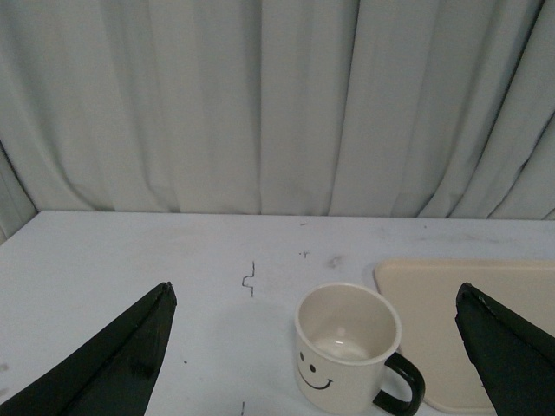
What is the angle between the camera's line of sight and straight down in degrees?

60

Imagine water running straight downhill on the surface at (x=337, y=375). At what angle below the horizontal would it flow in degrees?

87

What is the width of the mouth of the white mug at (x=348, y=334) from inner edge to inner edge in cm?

8.7

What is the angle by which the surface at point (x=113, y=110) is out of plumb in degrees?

7

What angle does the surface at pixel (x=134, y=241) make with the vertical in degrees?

90

